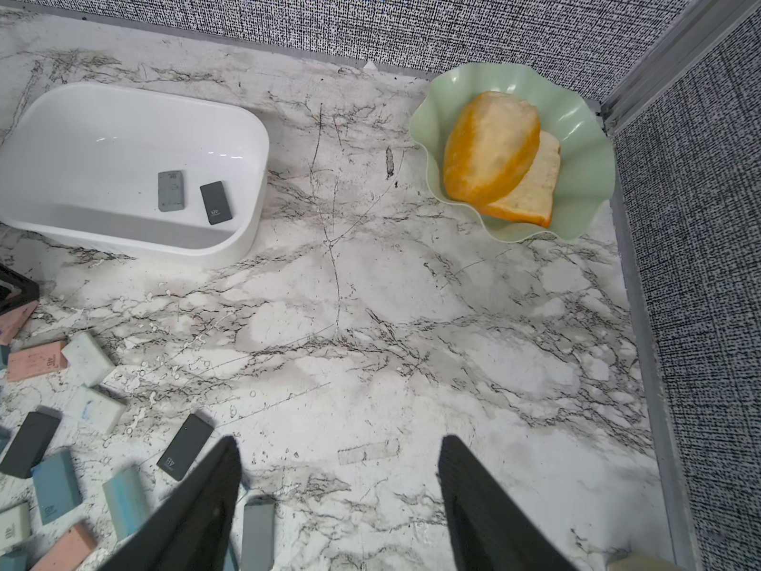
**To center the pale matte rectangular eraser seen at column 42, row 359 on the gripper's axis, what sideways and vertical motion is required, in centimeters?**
28.2 to the left, 11.0 down

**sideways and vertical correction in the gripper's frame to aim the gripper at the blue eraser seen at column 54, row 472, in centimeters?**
24.3 to the left, 17.0 down

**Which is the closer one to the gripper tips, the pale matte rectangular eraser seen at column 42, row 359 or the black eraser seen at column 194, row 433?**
black eraser

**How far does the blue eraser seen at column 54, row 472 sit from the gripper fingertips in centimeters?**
31.5

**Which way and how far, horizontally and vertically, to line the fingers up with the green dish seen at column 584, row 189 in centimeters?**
26.7 to the right, 1.0 up

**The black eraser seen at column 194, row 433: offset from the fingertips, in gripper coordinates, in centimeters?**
13.5 to the left, 15.8 down, 13.5 forward

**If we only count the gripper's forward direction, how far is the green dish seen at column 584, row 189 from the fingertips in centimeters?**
29.9

